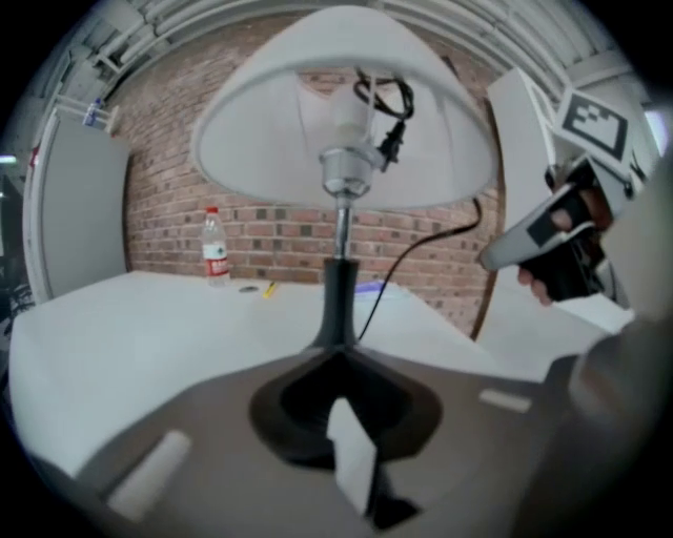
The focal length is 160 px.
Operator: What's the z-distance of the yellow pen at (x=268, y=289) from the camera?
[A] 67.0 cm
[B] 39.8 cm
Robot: [B] 39.8 cm
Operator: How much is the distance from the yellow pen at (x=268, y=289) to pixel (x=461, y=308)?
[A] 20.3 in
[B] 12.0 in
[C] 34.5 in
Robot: [C] 34.5 in
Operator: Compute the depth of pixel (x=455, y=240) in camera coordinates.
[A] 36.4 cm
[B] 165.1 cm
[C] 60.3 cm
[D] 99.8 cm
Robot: [C] 60.3 cm
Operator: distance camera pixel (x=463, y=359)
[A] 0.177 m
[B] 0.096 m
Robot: [A] 0.177 m
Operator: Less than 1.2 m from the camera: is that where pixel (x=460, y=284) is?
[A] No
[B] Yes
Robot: [B] Yes
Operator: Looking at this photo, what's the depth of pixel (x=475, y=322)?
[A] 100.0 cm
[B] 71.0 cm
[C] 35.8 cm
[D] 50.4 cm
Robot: [B] 71.0 cm
